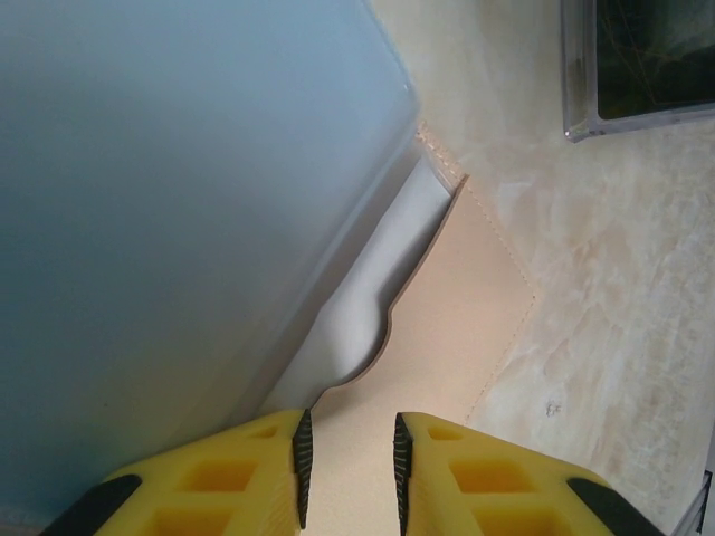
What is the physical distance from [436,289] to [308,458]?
5.6 centimetres

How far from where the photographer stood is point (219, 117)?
7.7 centimetres

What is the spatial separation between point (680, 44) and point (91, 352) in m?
0.19

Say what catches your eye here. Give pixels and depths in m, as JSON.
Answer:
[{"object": "whitish card", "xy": [369, 290], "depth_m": 0.107}, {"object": "holder", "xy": [447, 335], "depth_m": 0.131}, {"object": "light blue card", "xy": [168, 223], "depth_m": 0.074}]

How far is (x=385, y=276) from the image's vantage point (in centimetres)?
11.0

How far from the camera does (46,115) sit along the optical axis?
0.199ft

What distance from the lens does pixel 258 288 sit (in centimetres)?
8.7

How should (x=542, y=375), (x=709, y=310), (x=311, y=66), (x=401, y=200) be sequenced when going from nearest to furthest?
(x=311, y=66) → (x=401, y=200) → (x=542, y=375) → (x=709, y=310)

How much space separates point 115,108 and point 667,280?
0.32 m

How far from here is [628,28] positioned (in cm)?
14.6

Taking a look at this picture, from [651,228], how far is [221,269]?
9.86 inches

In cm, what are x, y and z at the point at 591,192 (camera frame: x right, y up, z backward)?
(10.1, 3.3, -18.2)

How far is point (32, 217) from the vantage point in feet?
0.20

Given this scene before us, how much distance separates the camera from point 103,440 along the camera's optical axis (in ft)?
0.24

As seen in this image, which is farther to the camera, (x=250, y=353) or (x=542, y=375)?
(x=542, y=375)

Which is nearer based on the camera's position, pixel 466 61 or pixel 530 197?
pixel 466 61

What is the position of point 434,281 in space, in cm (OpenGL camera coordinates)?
(2.3, -0.3, -12.2)

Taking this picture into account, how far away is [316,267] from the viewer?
9.5cm
